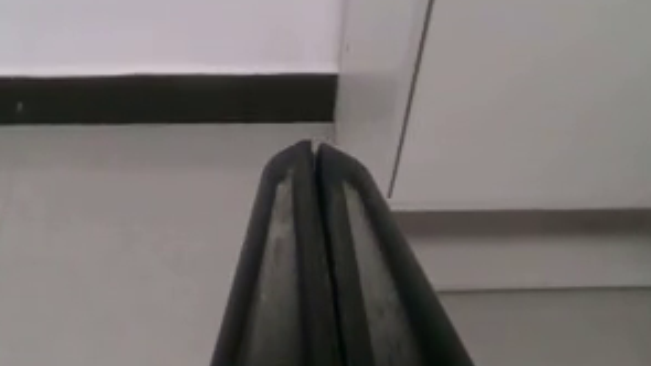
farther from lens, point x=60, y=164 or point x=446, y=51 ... point x=60, y=164
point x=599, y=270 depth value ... 81 cm
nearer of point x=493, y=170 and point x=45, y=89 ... point x=493, y=170
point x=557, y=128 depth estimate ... 62 cm
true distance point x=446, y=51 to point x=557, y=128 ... 14 cm
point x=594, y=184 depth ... 68 cm
